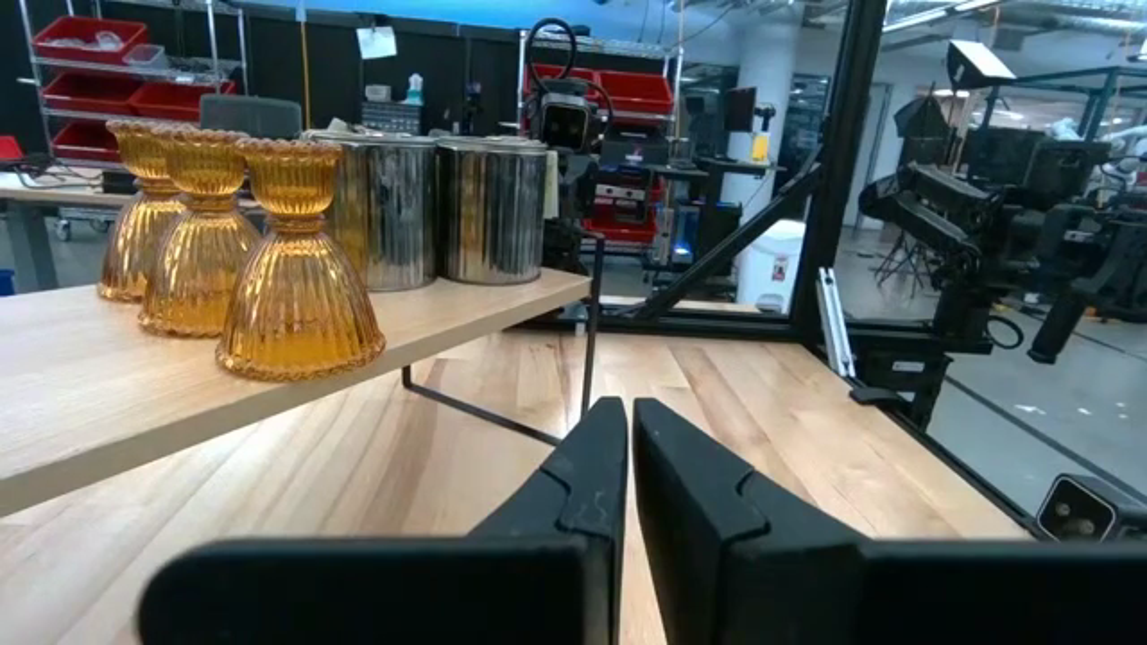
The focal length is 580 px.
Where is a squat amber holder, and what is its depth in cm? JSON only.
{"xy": [300, 332], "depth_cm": 23.2}
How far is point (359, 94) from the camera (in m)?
3.203
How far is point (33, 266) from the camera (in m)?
2.244
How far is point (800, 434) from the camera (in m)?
0.538
